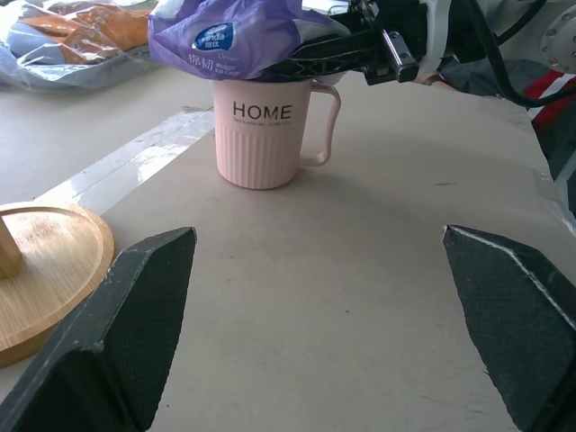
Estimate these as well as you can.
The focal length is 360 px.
Q: Distance from camera: which is greater, the point at (223, 217) or the point at (294, 276)? Reply in plain English.
A: Depth comparison of the point at (223, 217) and the point at (294, 276): the farther is the point at (223, 217).
Q: Distance from camera: which is greater, the mug at pixel (260, 134) or the point at (4, 382)? Reply in plain English.
A: Depth comparison of the mug at pixel (260, 134) and the point at (4, 382): the farther is the mug at pixel (260, 134).
Q: Distance from camera: which is greater, the point at (415, 307) or the point at (540, 399)? Reply in plain English.
A: Depth comparison of the point at (415, 307) and the point at (540, 399): the farther is the point at (415, 307).
Q: Distance from camera: which is greater, the point at (502, 383) or the point at (22, 166)? Reply in plain English.
A: Depth comparison of the point at (502, 383) and the point at (22, 166): the farther is the point at (22, 166).
